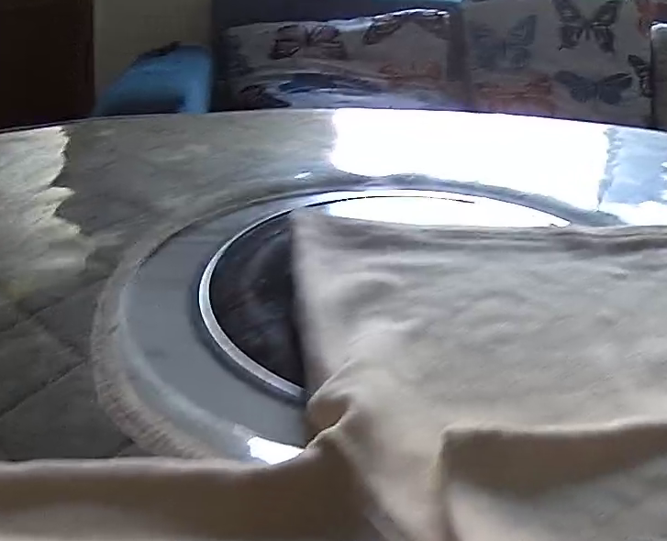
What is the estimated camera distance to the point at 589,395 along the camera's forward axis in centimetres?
23.9

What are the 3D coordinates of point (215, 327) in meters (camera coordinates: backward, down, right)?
(-0.290, 0.023, -0.051)

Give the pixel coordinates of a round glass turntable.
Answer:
(195,318)

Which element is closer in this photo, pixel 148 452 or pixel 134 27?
pixel 148 452

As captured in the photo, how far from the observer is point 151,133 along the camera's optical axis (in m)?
0.554

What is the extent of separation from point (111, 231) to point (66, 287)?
65mm

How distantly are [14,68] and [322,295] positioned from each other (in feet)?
6.963

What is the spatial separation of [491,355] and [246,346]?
0.099 meters

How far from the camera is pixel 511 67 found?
1830 millimetres

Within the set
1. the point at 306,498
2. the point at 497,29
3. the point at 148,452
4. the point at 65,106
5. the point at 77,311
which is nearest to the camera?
the point at 306,498

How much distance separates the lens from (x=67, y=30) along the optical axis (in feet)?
6.470

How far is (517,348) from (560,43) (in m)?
1.796

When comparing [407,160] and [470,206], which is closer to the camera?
[470,206]

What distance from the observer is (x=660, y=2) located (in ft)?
7.844

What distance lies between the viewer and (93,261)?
1.123 ft

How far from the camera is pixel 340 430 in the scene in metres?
0.191

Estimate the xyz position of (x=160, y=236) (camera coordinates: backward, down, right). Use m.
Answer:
(-0.370, -0.021, -0.096)

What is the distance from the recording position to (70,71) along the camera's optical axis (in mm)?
2020
